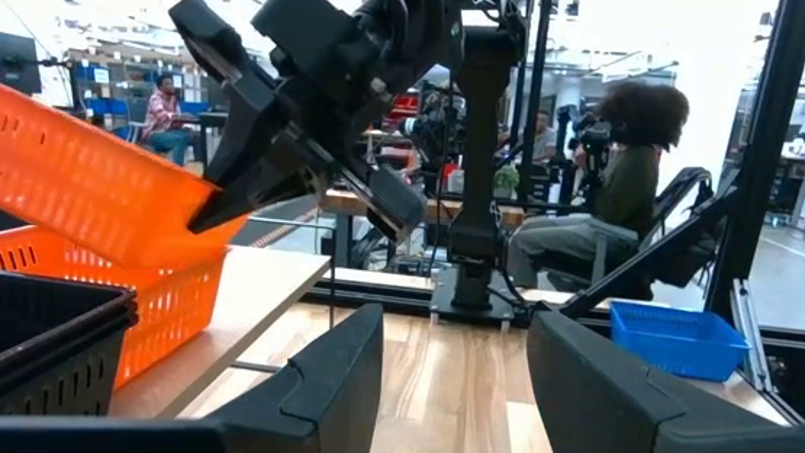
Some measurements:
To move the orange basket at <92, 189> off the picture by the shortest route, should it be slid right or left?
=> Left.
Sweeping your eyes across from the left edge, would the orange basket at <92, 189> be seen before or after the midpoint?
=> Before.
